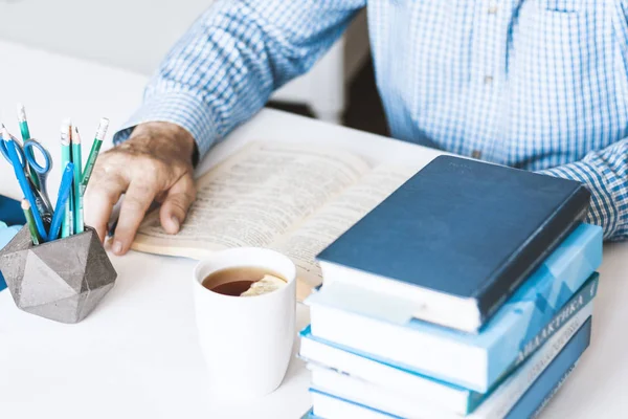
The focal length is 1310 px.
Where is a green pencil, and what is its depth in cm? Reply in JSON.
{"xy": [64, 162], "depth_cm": 109.1}
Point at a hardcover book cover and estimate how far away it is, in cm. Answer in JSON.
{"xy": [463, 234], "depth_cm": 95.8}
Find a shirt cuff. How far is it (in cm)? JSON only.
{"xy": [177, 115], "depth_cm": 146.6}
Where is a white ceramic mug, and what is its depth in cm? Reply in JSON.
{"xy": [246, 325], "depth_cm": 100.6}
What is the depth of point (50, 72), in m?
1.700
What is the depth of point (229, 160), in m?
1.441
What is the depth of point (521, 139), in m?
1.568
